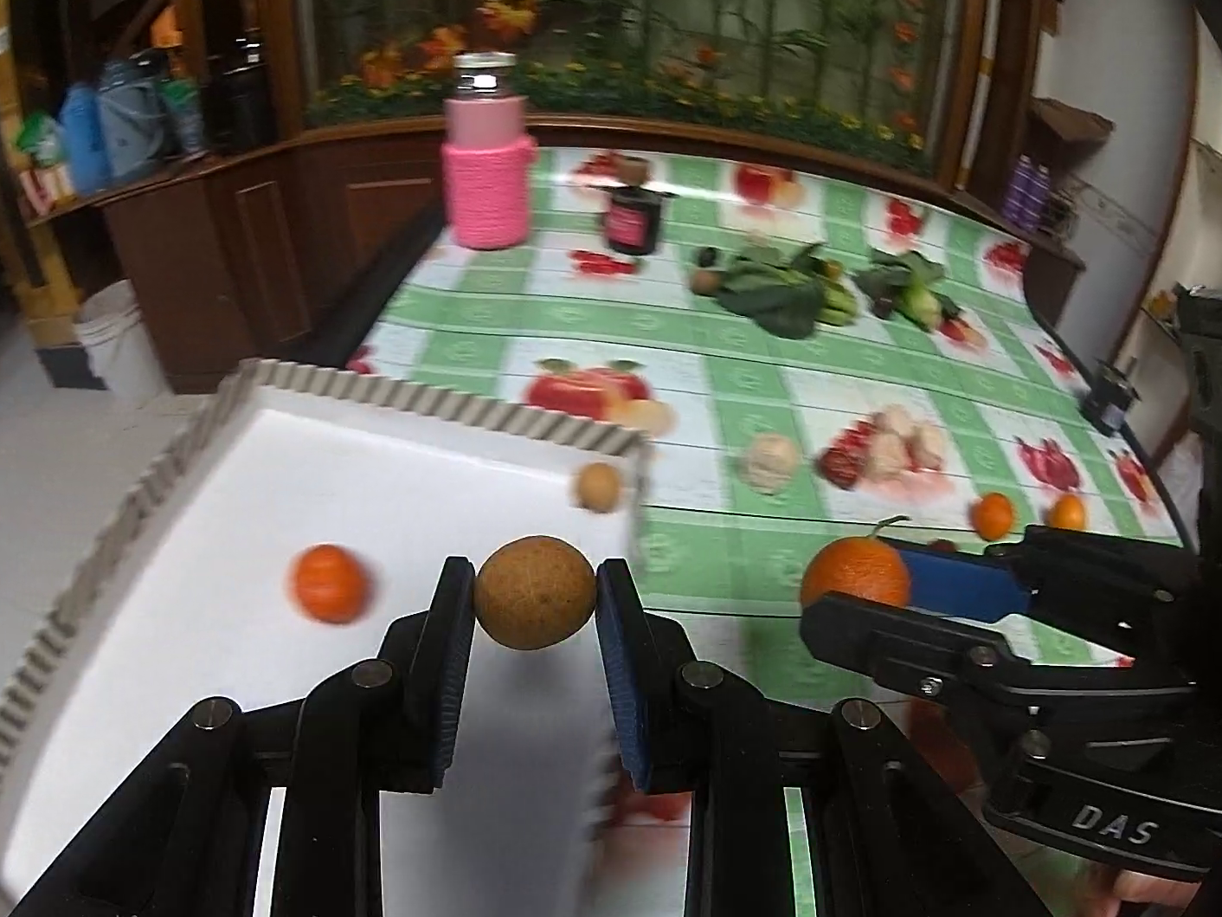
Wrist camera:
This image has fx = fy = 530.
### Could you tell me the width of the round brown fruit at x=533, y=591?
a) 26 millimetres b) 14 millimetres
a

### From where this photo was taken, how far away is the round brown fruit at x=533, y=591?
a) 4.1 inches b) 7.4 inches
a

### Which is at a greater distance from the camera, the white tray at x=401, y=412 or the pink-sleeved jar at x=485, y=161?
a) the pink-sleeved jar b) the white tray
a

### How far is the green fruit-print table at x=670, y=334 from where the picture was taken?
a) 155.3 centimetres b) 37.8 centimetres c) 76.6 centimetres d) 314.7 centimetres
b

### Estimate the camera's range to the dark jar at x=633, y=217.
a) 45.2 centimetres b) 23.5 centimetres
a

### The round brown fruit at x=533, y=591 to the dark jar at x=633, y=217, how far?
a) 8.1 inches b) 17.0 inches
b

